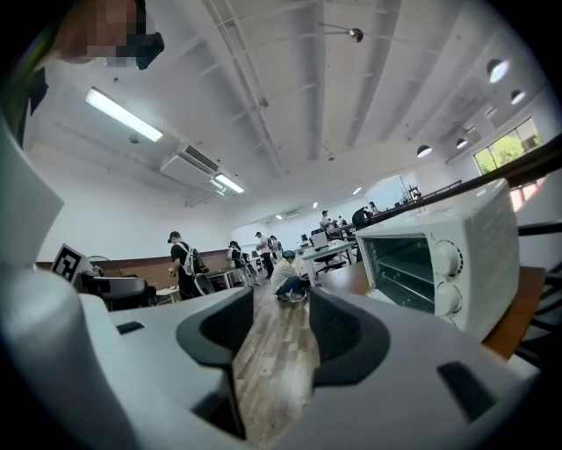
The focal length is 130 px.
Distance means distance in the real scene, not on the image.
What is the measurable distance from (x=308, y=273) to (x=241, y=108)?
3.004 metres

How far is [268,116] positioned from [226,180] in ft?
5.437

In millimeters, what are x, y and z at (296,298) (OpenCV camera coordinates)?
(265, 1298, 2041)

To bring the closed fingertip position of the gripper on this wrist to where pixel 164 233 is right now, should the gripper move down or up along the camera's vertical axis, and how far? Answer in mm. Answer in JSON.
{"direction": "down", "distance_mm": 220}

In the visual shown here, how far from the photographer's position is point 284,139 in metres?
3.063

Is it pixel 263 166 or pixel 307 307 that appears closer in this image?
pixel 307 307

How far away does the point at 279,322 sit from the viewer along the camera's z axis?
5.015 ft

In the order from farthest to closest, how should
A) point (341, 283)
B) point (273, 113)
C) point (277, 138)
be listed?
point (277, 138), point (273, 113), point (341, 283)

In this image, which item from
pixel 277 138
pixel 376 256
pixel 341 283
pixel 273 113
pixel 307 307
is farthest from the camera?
pixel 277 138

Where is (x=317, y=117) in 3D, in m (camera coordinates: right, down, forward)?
(0.846, -2.391, 2.530)

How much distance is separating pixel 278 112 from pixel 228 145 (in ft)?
4.195

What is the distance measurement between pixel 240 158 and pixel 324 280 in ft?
10.912

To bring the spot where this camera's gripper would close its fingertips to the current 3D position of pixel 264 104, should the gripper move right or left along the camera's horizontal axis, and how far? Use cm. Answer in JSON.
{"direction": "left", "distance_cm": 26.7}

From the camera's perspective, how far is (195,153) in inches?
70.45

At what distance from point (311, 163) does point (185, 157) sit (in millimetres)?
3841

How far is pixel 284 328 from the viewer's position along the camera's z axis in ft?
4.464

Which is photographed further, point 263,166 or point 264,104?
point 263,166

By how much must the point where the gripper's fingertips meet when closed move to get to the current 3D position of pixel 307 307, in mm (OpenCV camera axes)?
(406, 1207, 1621)

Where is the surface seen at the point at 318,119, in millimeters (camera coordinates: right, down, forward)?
(879, -2366, 2590)

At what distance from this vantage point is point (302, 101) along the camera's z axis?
6.947 ft

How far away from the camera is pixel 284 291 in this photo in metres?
2.065

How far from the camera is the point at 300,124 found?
272.6 centimetres

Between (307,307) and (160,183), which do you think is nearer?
(307,307)

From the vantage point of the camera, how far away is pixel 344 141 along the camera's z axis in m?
3.687

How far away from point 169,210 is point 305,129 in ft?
12.935

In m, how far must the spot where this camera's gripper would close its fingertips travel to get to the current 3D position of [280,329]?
1.786

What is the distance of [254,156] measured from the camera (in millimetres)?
3210
